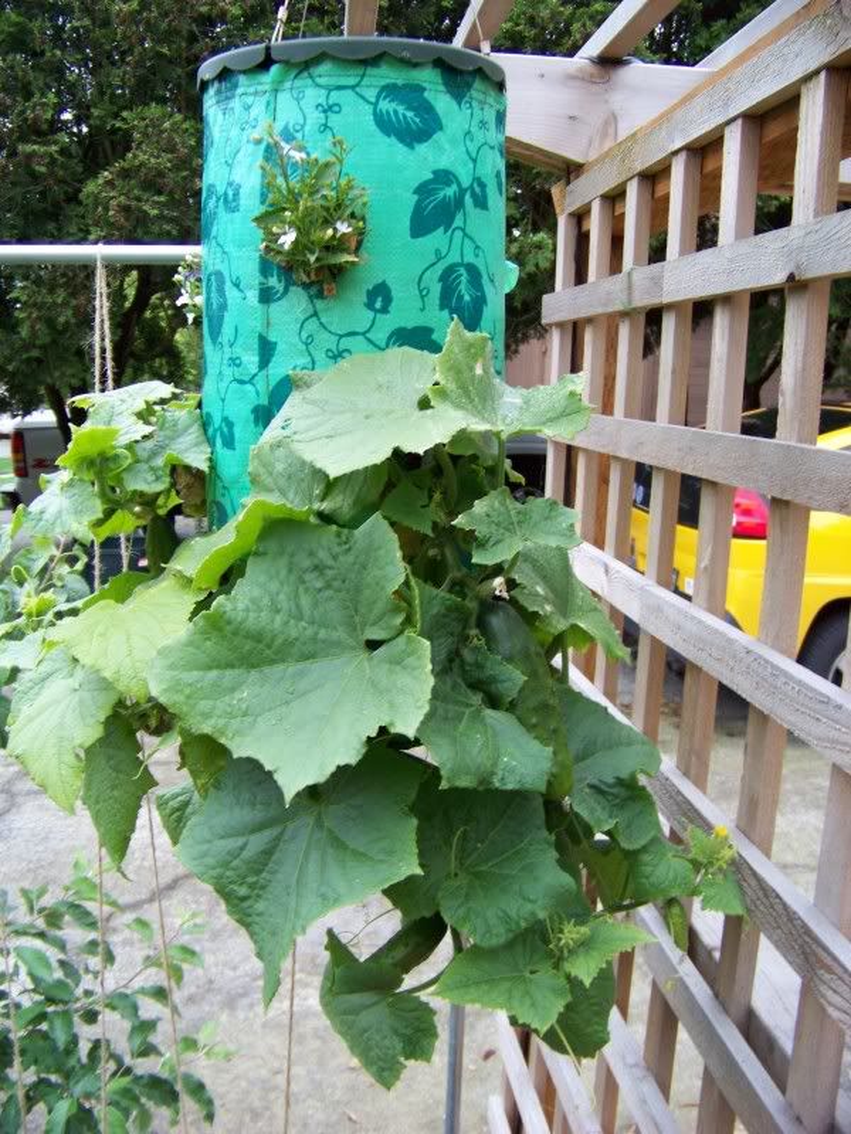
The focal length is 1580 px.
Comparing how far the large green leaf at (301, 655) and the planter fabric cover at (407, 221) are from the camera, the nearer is the large green leaf.
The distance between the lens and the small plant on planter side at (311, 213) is 1.40 m.
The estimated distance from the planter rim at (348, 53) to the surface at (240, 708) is 0.61 m.
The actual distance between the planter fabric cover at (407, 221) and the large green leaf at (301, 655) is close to 0.45 m.
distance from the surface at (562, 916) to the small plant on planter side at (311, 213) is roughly 0.65 m
